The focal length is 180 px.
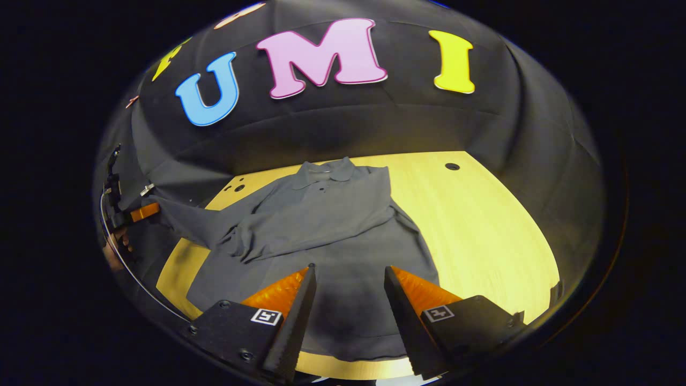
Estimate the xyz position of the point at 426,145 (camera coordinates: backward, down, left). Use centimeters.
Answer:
(-57.8, -22.6, -31.7)

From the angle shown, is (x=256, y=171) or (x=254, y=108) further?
(x=256, y=171)

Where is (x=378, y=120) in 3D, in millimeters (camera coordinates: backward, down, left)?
(-504, -286, -113)

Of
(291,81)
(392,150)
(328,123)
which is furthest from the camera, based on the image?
(392,150)

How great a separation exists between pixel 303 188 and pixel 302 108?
0.964 feet

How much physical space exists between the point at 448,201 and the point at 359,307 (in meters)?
0.33

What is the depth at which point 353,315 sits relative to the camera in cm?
19.9

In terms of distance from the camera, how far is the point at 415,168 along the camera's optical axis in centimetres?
52.2

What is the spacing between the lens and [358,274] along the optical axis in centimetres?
26.3

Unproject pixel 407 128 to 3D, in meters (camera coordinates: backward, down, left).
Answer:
(-0.525, -0.269, -0.218)

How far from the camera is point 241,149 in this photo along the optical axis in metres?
0.58

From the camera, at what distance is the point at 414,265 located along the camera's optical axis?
0.25m

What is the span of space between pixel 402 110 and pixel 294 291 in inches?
22.93

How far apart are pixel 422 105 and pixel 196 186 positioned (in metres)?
1.04

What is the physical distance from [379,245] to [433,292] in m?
0.22

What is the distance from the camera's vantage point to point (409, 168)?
52.6 cm

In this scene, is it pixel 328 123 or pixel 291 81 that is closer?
pixel 291 81

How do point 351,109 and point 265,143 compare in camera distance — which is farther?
point 265,143

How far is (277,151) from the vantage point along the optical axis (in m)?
0.61

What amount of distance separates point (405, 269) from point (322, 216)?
0.23 meters

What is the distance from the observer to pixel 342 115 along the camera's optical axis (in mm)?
492

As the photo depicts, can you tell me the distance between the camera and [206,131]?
0.47m

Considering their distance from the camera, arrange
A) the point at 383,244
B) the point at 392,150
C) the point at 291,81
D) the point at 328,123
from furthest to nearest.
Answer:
the point at 392,150 → the point at 328,123 → the point at 291,81 → the point at 383,244
